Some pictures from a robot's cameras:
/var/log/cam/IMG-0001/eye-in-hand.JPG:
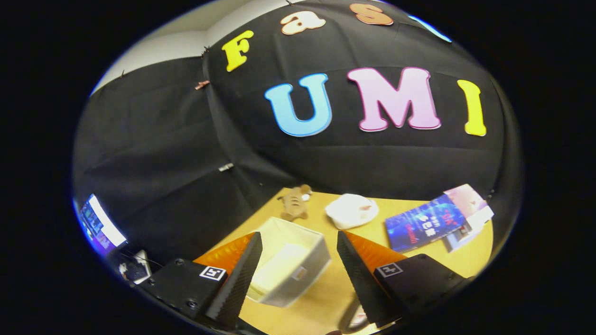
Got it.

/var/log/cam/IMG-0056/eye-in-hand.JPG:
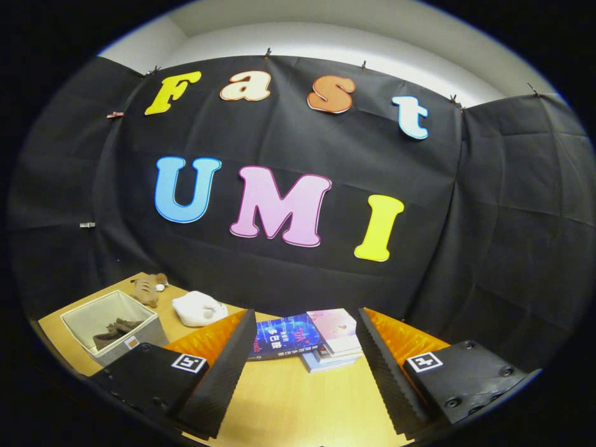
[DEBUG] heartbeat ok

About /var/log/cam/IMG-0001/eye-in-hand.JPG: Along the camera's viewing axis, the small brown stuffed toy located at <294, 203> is 27.0 inches out.
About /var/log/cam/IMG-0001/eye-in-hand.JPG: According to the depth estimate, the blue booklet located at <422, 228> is 13.0 inches from the camera.
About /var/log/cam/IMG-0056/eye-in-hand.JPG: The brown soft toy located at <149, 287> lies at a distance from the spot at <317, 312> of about 26.8 inches.
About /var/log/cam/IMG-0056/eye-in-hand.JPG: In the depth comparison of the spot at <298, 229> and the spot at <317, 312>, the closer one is the spot at <317, 312>.
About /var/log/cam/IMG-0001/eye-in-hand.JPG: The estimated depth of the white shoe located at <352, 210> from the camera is 19.0 inches.
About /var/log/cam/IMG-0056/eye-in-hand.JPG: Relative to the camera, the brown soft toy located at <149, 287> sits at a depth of 25.7 inches.
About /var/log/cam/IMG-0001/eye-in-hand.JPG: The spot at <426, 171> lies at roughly 20.9 inches from the camera.
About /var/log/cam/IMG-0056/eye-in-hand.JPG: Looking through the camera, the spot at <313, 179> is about 31.2 inches away.
